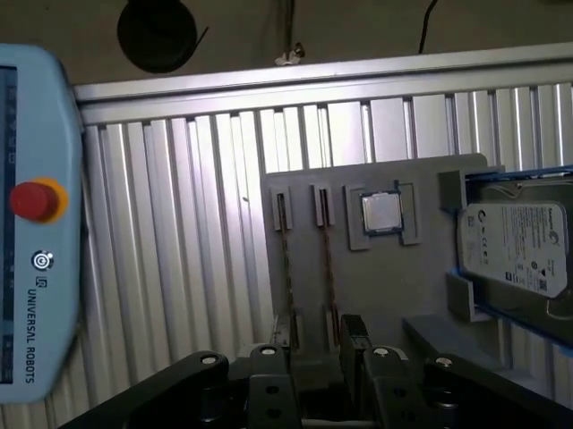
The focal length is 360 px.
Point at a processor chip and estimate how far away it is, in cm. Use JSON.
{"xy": [382, 214], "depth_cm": 30.8}
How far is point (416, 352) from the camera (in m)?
0.326
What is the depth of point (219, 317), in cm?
32.7
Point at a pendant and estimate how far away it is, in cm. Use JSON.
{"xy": [36, 224], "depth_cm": 28.6}
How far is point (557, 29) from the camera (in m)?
1.119
